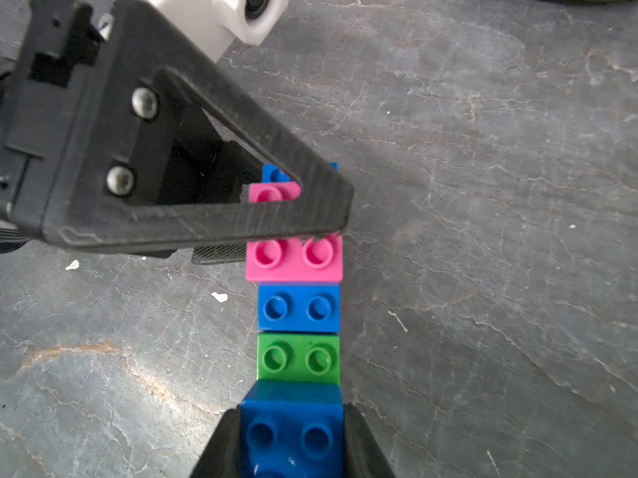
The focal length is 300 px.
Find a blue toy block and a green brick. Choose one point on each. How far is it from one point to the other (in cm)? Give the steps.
Blue toy block: at (292, 415), depth ≈ 8.4 cm
Green brick: at (295, 356), depth ≈ 10.1 cm
Offset across the image ≈ 1.0 cm
Depth offset = 10.1 - 8.4 = 1.7 cm
Distance = √(offset across the image² + depth offset²) = √(1.0² + 1.7²) = 2.0 cm
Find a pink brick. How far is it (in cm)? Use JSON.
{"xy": [280, 260], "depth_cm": 9.4}
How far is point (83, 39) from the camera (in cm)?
8.7
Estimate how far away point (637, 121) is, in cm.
19.7
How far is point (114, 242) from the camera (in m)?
0.078
